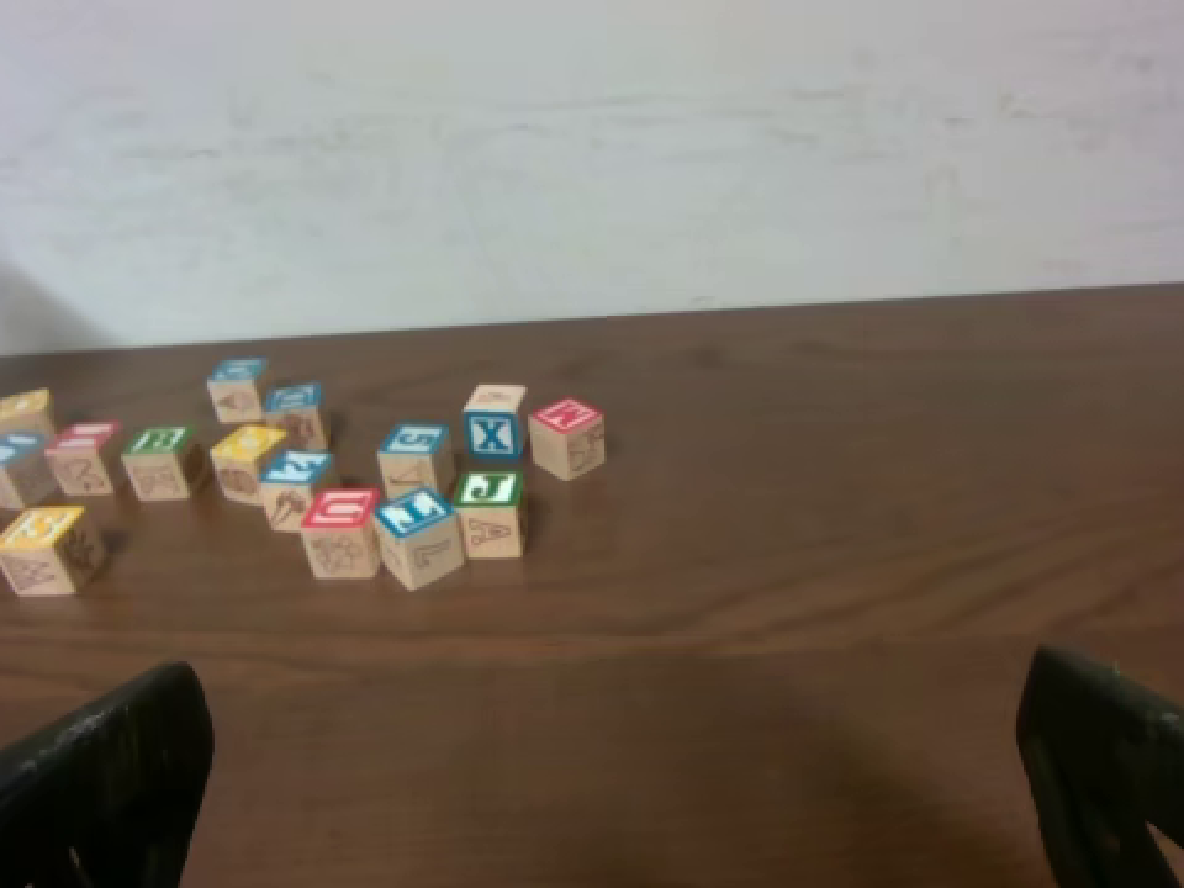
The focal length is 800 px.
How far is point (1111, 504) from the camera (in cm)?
38.5
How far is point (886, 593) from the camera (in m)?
0.344
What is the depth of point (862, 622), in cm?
33.0
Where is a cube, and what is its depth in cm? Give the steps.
Location: (336, 526)
Edges: (341, 489), (341, 578)
Size in the image = 578 - 489 = 89 px
True size ~ 4.1 cm
Depth = focal length * true size / size in the image = 800 * 4.1 / 89 = 36.9 cm
